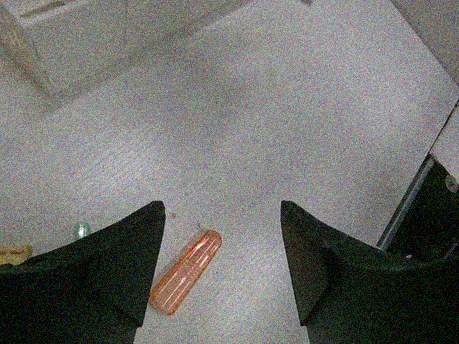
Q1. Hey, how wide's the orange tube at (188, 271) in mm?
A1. 24

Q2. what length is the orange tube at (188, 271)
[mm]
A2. 82

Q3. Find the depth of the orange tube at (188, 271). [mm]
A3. 252

